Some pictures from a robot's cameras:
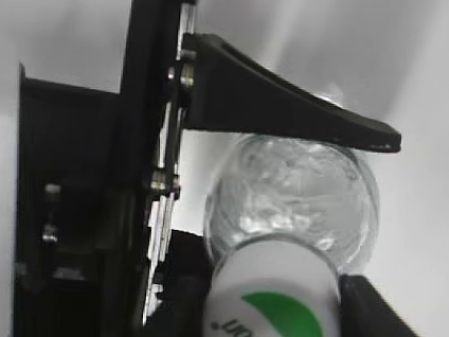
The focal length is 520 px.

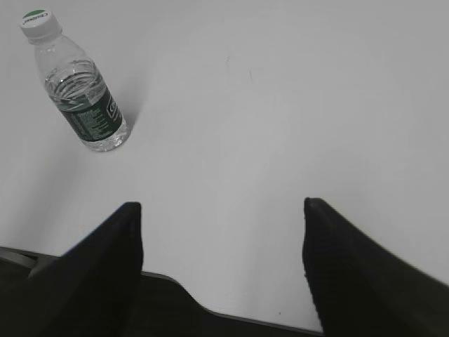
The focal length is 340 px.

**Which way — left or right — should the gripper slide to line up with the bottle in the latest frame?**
left

